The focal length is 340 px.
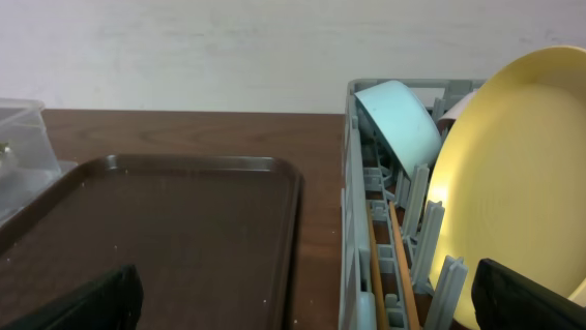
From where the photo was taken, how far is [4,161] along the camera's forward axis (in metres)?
0.365

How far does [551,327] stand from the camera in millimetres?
65

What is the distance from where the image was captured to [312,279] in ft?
0.960

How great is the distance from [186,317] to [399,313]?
165 millimetres

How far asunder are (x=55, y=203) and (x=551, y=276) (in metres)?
0.477

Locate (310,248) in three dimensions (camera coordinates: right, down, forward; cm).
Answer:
(1.7, 8.1, 32.4)

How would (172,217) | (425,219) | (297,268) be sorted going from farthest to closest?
(172,217), (297,268), (425,219)

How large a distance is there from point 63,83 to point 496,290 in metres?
0.754

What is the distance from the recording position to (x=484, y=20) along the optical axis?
0.495 meters

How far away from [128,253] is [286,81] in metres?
0.369

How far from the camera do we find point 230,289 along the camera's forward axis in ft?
0.942

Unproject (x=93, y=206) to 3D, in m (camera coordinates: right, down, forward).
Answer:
(-0.232, 0.048, 0.393)

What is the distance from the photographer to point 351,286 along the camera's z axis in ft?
0.631

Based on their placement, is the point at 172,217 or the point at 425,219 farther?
the point at 172,217

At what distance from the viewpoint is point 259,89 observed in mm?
590

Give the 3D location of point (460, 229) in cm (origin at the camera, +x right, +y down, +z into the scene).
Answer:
(14.1, 5.4, 27.8)

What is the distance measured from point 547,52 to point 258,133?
40.1 centimetres

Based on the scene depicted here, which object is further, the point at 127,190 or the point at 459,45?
the point at 459,45

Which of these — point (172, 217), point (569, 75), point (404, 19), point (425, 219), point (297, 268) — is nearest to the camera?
point (569, 75)

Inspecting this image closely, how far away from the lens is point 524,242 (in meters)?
0.209

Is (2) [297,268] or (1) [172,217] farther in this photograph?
(1) [172,217]

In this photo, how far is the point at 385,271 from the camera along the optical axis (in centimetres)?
28.8

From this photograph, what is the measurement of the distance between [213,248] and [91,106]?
488 mm
